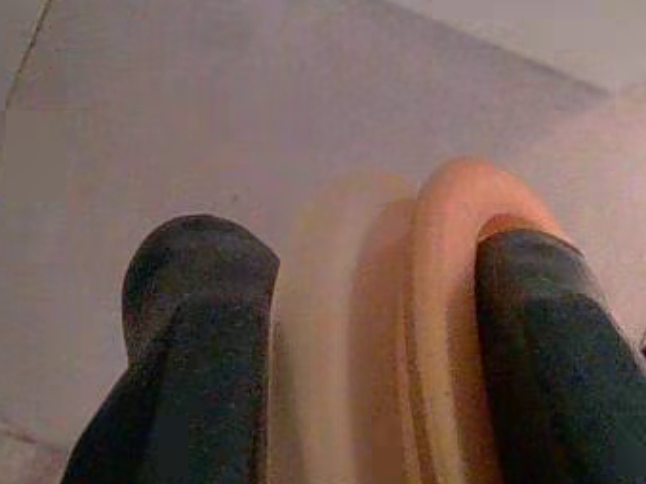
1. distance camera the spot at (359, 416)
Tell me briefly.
7.0cm or so.
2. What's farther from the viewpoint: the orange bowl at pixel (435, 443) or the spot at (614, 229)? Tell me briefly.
Farther: the spot at (614, 229)
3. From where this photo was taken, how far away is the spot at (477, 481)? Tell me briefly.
That's 6.4cm.
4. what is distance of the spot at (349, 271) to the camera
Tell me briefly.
Its depth is about 8.2cm.
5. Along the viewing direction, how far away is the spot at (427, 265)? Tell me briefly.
I'd say 7.8cm.
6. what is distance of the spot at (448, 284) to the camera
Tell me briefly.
Estimated at 7.7cm.
